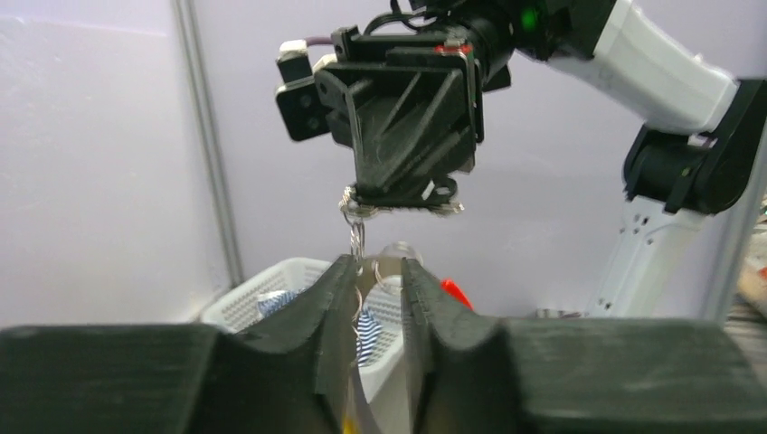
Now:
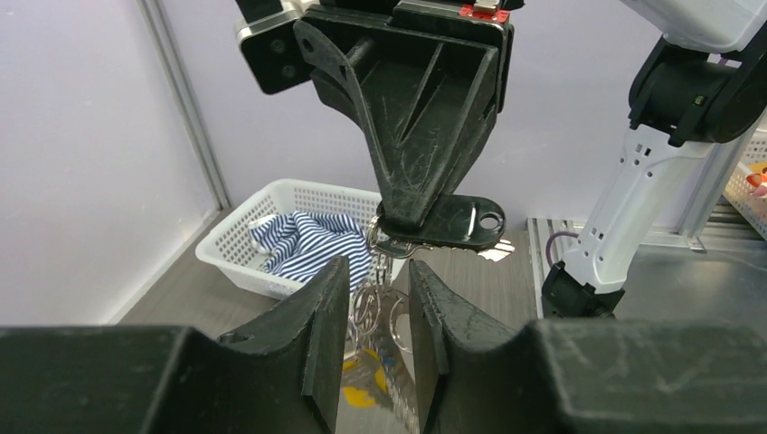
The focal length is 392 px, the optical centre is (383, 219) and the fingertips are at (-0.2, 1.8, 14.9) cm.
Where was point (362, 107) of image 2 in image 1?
[353, 118]
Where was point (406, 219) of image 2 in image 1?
[371, 184]
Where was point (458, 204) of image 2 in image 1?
[419, 181]
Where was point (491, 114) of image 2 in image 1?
[467, 134]
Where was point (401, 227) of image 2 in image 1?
[367, 192]
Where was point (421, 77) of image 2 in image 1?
[402, 94]
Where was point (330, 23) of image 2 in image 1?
[341, 70]
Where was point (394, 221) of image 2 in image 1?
[362, 186]
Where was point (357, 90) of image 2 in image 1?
[352, 107]
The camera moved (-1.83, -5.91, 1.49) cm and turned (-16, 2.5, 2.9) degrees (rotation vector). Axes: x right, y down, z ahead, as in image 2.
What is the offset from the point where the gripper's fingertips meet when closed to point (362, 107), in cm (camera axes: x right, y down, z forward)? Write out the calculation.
Same point in image 1: (353, 118)
Lens distortion: small
Without the rotation = (353, 118) rotated by (16, -2.5, -2.9) degrees = (322, -10)
Shift in y = -10 - 107 = -117 px
Pixels from centre = -10 - 219 = -229 px
Depth = (focal length · move down - pixels from centre · move ahead) / shift = (392 · (-5.91) - (-229) · 1.49) / (-117) = (-2316.72 - (-341.21)) / (-117) = -1975.51 / (-117) = 16.9 cm
Right of the camera = (x - centre x) · depth / focal length = (362 - 383) · 16.9 / 392 = -0.9 cm
Down from the camera = (y - centre y) · depth / focal length = (107 - 219) · 16.9 / 392 = -4.8 cm
From the fingertips = (right, down, depth) - fingertips = (-0.9, -4.8, 16.9) - (-0.2, 1.8, 14.9) = (-0.7, -6.6, 2.0) cm
Between the fingers? no
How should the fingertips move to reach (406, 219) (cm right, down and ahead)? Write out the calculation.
Same point in image 1: (371, 184)
Lens distortion: small
Without the rotation = (371, 184) rotated by (16, -2.5, -2.9) degrees = (348, 69)
Shift in y = 69 - 219 = -150 px
Pixels from centre = 69 - 219 = -150 px
Depth = (focal length · move down - pixels from centre · move ahead) / shift = (392 · (-5.91) - (-150) · 1.49) / (-150) = (-2316.72 - (-223.5)) / (-150) = -2093.22 / (-150) = 14.0 cm
Right of the camera = (x - centre x) · depth / focal length = (406 - 383) · 14.0 / 392 = 0.8 cm
Down from the camera = (y - centre y) · depth / focal length = (219 - 219) · 14.0 / 392 = 0.0 cm
From the fingertips = (right, down, depth) - fingertips = (0.8, 0.0, 14.0) - (-0.2, 1.8, 14.9) = (1.0, -1.8, -0.9) cm
Between the fingers? no
